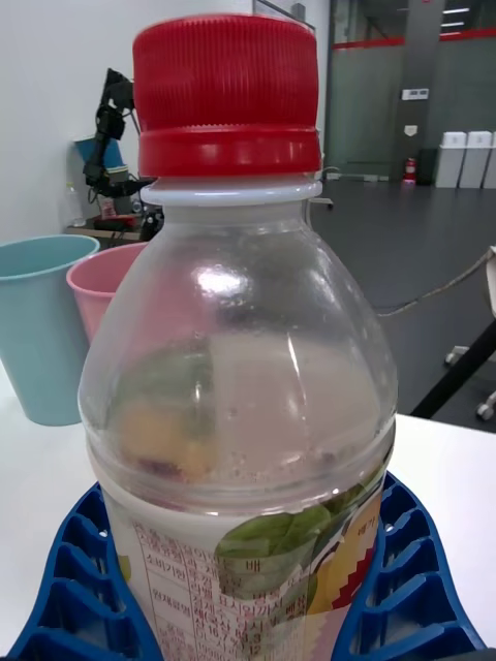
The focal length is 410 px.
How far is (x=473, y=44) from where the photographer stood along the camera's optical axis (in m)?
5.207

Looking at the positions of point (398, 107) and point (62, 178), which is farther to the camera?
point (398, 107)

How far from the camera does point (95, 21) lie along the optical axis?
1.927 m

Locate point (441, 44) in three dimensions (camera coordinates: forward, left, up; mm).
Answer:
(5332, -2630, 3852)

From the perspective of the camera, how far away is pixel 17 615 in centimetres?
34.7

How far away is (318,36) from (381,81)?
3.799 ft

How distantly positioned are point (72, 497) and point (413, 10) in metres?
6.960

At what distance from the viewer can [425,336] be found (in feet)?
7.519

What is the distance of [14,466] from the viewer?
0.496 metres

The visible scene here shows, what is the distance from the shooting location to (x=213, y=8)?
2.875 meters

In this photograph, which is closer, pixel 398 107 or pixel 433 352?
pixel 433 352

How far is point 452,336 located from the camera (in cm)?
227.7

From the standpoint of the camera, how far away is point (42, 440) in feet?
1.752

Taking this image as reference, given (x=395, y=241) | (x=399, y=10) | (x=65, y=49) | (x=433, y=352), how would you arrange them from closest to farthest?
1. (x=65, y=49)
2. (x=433, y=352)
3. (x=395, y=241)
4. (x=399, y=10)

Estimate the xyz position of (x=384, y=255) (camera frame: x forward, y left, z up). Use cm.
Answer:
(344.7, -119.8, 66.5)

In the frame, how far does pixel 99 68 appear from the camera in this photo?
1.997 m

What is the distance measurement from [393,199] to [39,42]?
454.1cm

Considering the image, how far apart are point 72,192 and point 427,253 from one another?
2.827 m

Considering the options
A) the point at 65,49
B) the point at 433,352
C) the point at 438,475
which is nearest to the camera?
the point at 438,475

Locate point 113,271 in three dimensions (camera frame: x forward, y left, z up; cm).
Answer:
(51.1, 16.6, 7.9)

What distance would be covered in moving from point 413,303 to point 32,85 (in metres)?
2.274

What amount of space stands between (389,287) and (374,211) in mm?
2262

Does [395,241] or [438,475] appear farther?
[395,241]
